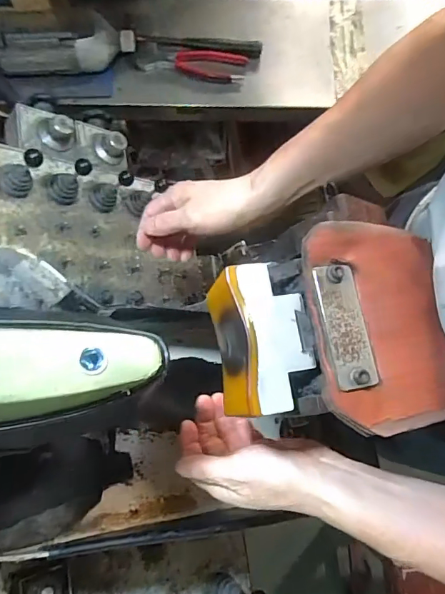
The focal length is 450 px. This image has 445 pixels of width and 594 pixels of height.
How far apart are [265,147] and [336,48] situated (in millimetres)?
337

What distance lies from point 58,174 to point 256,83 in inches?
15.13

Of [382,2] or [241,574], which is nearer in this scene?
[241,574]

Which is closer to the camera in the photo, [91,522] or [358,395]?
[358,395]

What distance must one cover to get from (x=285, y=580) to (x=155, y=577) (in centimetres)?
84.7

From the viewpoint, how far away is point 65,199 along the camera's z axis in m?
0.604

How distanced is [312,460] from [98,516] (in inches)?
8.88

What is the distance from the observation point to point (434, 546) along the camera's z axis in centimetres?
31.6

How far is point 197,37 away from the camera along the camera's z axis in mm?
775

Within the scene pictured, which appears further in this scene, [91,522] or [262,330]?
[91,522]

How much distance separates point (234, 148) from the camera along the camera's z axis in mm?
1089

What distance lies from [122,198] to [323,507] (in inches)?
20.39

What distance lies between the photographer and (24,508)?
0.391 meters

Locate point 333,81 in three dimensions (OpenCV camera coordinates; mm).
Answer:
(194, -378, 781)

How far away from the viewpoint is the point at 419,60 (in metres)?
0.374

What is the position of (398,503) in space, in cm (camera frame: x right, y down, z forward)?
(13.2, 15.4, 33.1)

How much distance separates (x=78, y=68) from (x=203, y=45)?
0.707 ft

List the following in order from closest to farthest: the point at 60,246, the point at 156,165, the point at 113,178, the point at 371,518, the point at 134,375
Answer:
the point at 134,375, the point at 371,518, the point at 60,246, the point at 113,178, the point at 156,165

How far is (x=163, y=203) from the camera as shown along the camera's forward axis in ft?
1.487

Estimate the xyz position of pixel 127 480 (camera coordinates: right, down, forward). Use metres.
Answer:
(-0.100, 0.193, 0.469)

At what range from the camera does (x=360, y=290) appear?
1.023 feet

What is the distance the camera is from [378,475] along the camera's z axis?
1.161 ft

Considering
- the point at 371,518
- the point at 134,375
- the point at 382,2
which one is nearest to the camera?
the point at 134,375
